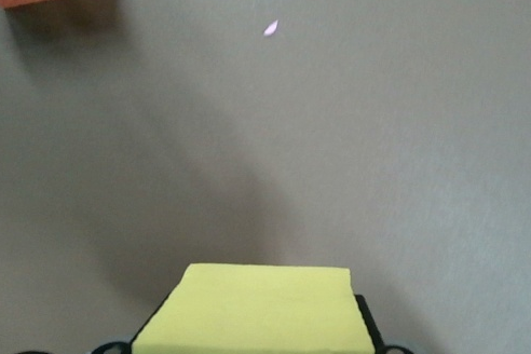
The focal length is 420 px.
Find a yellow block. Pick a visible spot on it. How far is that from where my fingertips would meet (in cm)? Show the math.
Where the fingertips would meet: at (266, 325), depth ≈ 16.4 cm
Yellow block: at (247, 343), depth ≈ 11.2 cm
Forward = object depth − fingertip depth = 11.2 − 16.4 = -5.2 cm
Right of the fingertips ≈ -0.2 cm
Down from the fingertips ≈ -1.5 cm
Total distance = √(forward² + right² + down²) = √((-5.2)² + (-0.2)² + (-1.5)²) = 5.4 cm
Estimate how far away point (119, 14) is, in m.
0.206
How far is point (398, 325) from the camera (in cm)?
22.5
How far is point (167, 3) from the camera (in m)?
0.206
